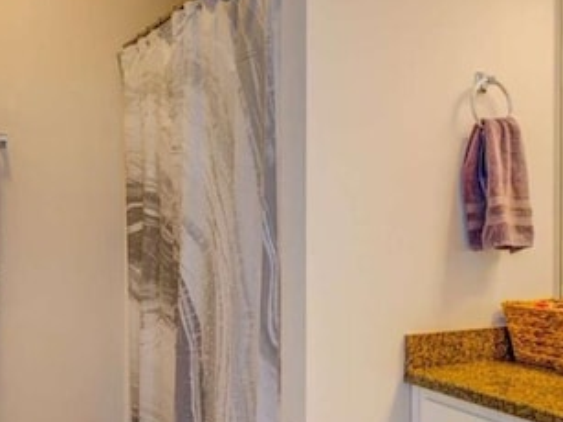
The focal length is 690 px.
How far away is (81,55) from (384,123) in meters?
1.74

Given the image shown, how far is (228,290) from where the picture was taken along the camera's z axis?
6.68ft

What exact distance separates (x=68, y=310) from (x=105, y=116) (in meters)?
0.86

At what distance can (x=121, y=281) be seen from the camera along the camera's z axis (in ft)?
9.90

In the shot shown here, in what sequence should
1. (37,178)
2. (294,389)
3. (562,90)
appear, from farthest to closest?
(37,178), (562,90), (294,389)

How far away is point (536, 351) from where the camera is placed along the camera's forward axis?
1.76 meters

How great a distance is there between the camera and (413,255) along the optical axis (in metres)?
1.74

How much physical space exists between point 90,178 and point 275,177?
1403 millimetres

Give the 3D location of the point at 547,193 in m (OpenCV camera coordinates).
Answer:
(0.76, -0.05, 1.98)

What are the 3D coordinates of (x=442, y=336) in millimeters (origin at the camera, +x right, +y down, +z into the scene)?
(416, 325, 1749)

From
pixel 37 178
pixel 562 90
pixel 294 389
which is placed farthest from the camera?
pixel 37 178

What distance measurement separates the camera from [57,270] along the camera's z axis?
2881 millimetres

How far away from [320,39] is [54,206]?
168 centimetres

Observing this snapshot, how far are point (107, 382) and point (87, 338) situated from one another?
221 millimetres

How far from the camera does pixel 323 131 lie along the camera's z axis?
63.6 inches

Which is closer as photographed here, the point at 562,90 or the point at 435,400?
the point at 435,400

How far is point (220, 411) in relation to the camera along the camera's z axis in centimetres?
203

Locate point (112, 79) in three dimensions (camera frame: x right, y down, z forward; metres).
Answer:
(-0.73, -0.56, 3.04)

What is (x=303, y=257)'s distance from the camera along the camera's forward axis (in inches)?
62.5

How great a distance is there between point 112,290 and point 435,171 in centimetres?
172

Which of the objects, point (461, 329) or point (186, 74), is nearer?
point (461, 329)

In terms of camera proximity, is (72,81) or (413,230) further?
(72,81)

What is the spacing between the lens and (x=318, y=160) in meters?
1.60
